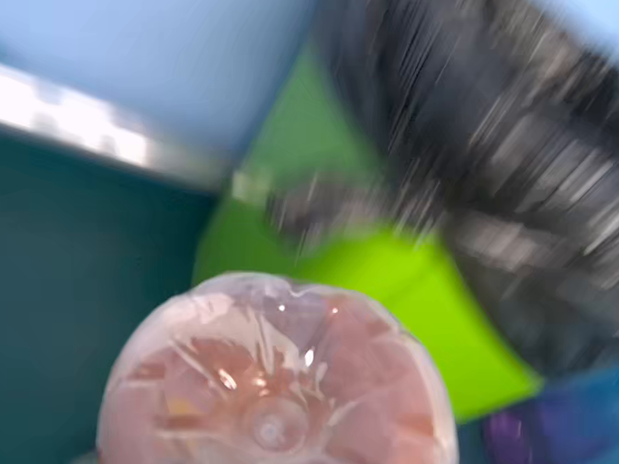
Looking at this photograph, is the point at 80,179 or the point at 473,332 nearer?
the point at 473,332

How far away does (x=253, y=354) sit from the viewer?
0.077 meters

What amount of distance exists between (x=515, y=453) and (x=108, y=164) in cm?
60.5

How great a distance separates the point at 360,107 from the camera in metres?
0.260

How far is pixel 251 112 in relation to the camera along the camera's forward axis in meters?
0.544

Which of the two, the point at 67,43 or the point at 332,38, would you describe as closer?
the point at 332,38

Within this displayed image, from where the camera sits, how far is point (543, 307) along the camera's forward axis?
269mm

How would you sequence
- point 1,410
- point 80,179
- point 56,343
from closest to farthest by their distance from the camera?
point 1,410 → point 56,343 → point 80,179

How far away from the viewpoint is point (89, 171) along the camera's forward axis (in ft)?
1.694

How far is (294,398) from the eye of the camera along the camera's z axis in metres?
0.073

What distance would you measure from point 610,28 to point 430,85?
0.446 meters

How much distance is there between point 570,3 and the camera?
507 mm

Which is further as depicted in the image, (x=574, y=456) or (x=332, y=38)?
(x=574, y=456)

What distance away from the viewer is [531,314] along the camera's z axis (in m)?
0.275

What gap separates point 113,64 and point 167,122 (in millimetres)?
85

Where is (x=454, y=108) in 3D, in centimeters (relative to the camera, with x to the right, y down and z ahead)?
(6.0, -4.9, 20.8)

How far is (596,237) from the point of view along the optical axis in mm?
227

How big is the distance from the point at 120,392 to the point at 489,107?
0.180 metres

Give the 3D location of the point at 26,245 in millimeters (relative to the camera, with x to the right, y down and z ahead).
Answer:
(-274, 12, 430)

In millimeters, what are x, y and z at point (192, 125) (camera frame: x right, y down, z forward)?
(-138, -114, 540)

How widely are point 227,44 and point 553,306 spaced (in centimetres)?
37.0

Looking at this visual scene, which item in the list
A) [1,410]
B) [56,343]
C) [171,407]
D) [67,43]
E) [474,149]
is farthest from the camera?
[67,43]

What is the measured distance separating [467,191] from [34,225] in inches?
16.26
